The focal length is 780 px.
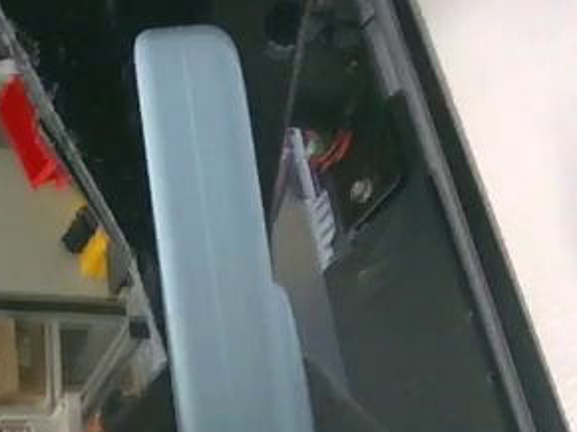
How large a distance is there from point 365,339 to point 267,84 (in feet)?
1.322

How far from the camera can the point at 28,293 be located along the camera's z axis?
9.019 ft

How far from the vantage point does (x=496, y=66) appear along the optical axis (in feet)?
1.476

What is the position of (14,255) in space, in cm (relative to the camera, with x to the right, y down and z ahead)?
(-99.9, 14.6, 278.2)

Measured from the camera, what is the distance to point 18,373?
265.4cm

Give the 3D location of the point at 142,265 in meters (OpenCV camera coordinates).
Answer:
(-0.030, 0.010, 0.156)

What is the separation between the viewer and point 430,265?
1.564 feet

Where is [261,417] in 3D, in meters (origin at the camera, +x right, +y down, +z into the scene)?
(-0.003, 0.021, 0.081)

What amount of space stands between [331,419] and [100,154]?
0.066 meters

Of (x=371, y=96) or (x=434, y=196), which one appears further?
(x=371, y=96)

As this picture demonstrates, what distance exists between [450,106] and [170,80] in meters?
0.405

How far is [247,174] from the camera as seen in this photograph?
0.295ft

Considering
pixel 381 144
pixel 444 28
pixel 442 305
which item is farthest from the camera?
pixel 381 144

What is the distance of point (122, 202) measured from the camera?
148 millimetres

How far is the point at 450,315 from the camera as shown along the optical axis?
45.5 centimetres

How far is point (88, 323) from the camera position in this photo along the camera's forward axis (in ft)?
9.349

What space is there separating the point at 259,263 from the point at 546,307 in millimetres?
340

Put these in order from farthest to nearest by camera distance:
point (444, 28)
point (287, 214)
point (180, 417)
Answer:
1. point (287, 214)
2. point (444, 28)
3. point (180, 417)

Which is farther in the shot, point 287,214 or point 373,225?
point 287,214

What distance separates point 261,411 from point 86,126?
75mm

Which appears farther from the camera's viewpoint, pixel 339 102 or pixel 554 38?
pixel 339 102

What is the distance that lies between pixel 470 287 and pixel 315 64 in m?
0.191

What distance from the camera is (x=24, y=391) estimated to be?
2.650 meters
